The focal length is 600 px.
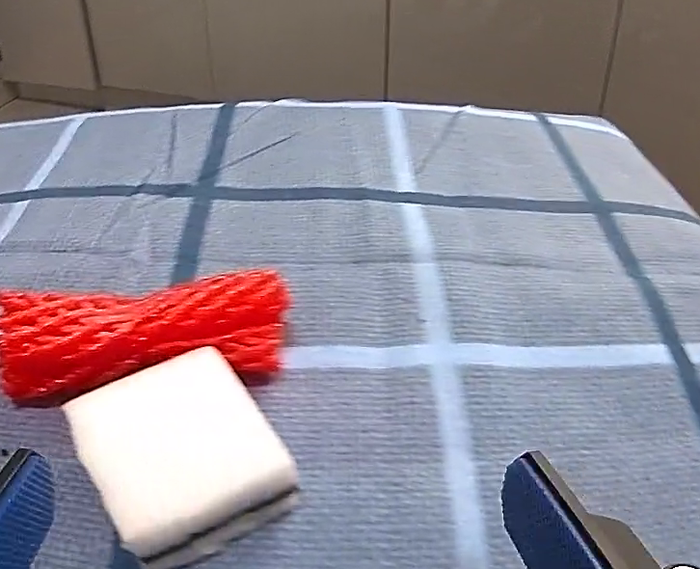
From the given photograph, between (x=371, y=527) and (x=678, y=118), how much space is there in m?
1.054

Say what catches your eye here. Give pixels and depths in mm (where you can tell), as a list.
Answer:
- red foam net (140, 329)
- blue checked tablecloth (468, 261): 268 mm
- white sponge (183, 459): 159 mm

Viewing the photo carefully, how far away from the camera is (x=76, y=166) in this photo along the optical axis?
321mm

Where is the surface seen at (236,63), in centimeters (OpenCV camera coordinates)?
(-24.7, -50.4, 127.0)

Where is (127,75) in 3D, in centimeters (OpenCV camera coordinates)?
(-56.8, -55.2, 141.2)

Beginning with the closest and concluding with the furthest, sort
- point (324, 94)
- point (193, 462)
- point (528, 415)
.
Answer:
1. point (193, 462)
2. point (528, 415)
3. point (324, 94)

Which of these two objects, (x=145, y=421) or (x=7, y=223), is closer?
(x=145, y=421)

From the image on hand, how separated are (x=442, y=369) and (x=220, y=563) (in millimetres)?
107

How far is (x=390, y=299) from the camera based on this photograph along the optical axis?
24.8 centimetres

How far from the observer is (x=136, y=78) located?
4.623ft

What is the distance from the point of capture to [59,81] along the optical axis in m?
1.510

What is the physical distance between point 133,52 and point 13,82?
0.579m

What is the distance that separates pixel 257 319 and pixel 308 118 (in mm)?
194

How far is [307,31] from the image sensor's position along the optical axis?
3.789ft

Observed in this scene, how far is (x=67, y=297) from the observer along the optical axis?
200 millimetres

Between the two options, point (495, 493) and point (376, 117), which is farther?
point (376, 117)

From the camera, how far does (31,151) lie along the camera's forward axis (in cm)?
34.2

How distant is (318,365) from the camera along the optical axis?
0.731 ft
